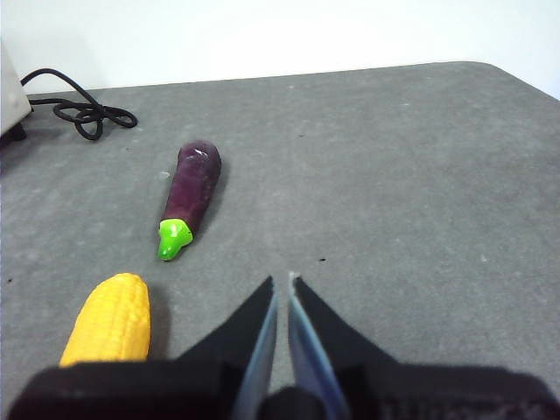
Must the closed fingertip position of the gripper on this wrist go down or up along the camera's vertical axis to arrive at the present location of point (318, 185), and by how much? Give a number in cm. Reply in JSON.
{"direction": "up", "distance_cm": 5.0}

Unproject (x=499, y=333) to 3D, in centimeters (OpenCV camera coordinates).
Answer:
(13.4, 7.9, 25.1)

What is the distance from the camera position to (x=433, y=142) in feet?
1.563

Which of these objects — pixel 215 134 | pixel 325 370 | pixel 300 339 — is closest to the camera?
pixel 325 370

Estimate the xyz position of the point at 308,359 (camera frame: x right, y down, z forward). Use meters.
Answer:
(0.005, 0.035, 0.093)

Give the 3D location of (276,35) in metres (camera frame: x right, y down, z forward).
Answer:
(-0.018, -0.303, 0.693)

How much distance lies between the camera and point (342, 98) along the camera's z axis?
0.620 metres

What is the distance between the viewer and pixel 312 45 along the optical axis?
70.8cm

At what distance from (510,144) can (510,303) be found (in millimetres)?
260

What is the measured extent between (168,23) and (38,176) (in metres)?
0.360

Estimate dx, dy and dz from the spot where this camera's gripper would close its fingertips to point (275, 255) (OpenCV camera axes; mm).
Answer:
(-10, 13, 188)

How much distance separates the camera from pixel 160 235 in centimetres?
32.1

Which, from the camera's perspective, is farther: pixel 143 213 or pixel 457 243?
pixel 143 213

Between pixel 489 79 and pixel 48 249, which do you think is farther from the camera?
pixel 489 79

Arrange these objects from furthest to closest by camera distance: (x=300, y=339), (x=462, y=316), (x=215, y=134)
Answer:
(x=215, y=134) > (x=462, y=316) > (x=300, y=339)

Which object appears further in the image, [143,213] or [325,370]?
[143,213]

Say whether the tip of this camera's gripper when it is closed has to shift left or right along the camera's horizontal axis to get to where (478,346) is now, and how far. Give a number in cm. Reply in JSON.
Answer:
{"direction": "right", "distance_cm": 11.7}

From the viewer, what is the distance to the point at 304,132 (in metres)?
0.521

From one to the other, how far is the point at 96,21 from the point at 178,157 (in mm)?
421

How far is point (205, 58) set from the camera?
0.706 metres

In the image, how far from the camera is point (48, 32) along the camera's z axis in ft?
2.166

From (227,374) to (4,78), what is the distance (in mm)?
594

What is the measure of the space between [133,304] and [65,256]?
131 millimetres

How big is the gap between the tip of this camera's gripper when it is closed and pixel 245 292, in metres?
0.162

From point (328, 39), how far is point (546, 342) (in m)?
0.606

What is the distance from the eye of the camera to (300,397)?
3.40 inches

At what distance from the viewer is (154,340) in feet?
0.843
